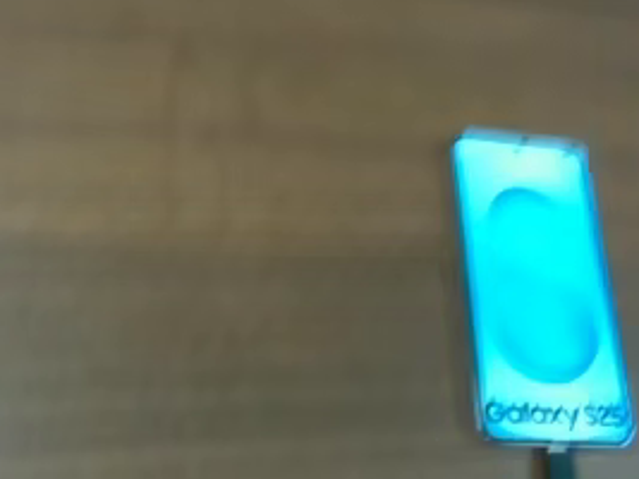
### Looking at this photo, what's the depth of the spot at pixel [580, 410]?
32.6 centimeters.

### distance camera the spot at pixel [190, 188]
Maybe 33.0 centimeters.

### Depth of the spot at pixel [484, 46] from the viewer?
41.5 centimeters.

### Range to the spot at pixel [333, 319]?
It's 32.1 centimeters away.

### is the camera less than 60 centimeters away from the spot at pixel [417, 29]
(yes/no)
yes

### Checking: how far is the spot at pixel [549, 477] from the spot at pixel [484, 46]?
Looks like 22.1 centimeters.

